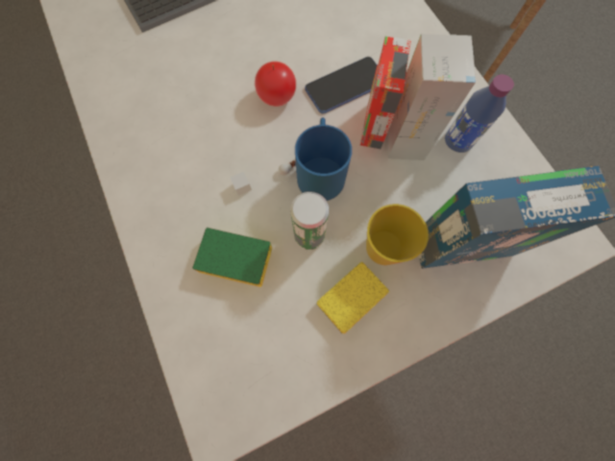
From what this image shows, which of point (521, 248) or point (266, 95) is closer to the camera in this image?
point (521, 248)

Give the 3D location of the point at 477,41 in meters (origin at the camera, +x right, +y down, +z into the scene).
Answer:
(0.740, -0.824, 1.476)

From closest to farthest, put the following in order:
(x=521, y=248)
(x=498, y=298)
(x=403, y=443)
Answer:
(x=521, y=248) < (x=498, y=298) < (x=403, y=443)

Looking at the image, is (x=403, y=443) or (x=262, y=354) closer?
(x=262, y=354)

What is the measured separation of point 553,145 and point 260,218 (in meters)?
1.313

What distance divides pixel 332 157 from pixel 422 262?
0.242m

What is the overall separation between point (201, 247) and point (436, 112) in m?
0.417

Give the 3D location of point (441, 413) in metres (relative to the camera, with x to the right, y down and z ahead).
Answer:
(0.418, 0.571, 1.055)

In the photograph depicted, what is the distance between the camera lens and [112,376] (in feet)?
3.578

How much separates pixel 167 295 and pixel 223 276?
0.109 meters

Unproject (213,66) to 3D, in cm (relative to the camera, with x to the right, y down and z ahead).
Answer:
(-19.3, -33.7, 69.7)

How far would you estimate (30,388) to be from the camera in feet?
3.549

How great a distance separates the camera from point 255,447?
497 millimetres

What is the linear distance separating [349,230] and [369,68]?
34.2cm

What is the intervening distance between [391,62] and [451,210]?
238 mm

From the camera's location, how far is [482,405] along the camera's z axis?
3.480 feet

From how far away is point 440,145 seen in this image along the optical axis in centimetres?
64.1

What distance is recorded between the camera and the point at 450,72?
0.439m

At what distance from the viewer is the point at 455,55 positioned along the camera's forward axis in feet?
1.467

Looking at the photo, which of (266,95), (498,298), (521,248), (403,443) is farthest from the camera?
(403,443)

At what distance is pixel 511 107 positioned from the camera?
1.378 metres

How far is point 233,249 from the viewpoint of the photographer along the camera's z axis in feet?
1.798
